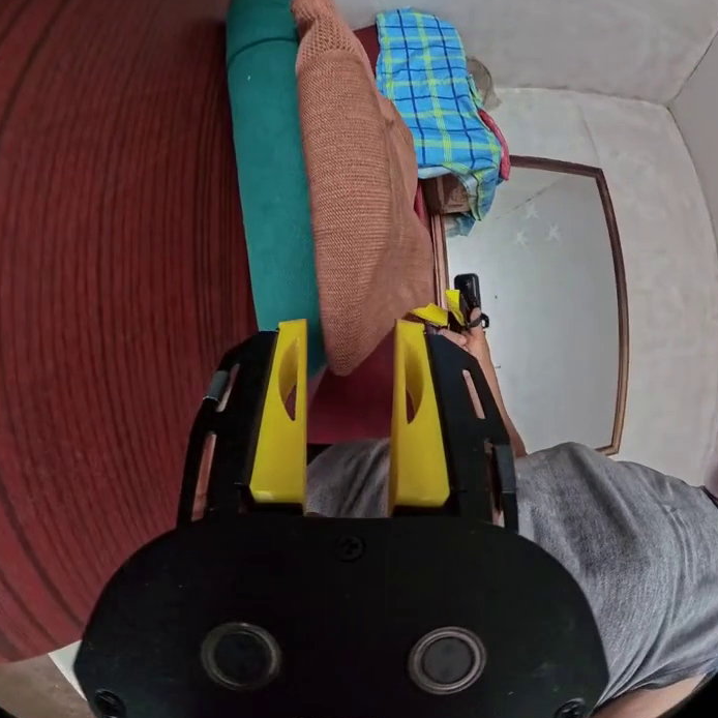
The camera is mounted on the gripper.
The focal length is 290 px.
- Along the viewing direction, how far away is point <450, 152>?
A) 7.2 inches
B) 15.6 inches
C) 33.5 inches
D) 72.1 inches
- C
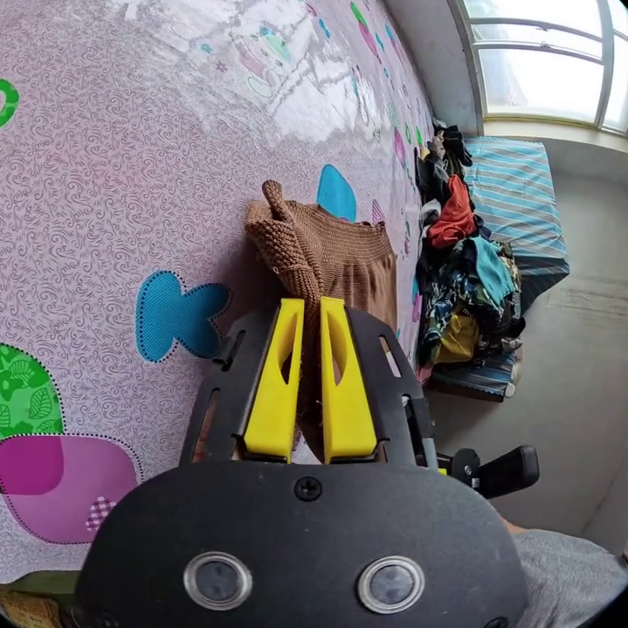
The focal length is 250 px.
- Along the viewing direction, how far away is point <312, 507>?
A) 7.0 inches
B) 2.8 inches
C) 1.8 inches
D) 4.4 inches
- C
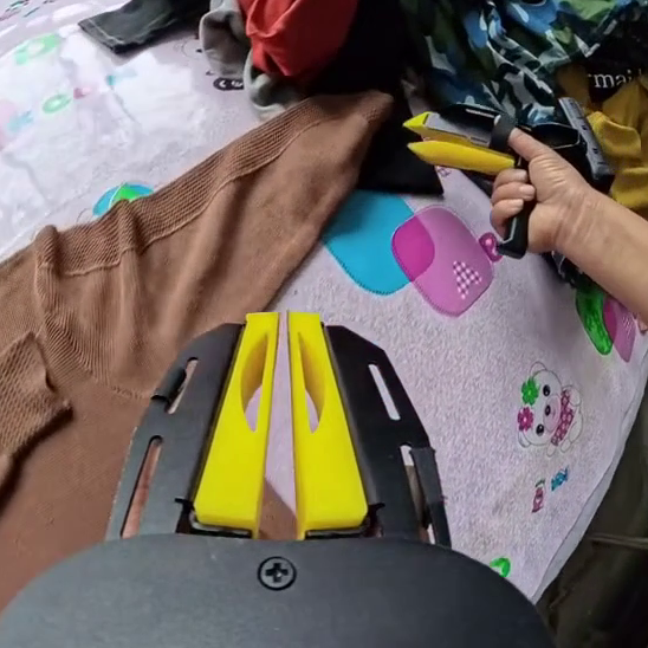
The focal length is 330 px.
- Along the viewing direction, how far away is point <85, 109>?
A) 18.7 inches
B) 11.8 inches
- B
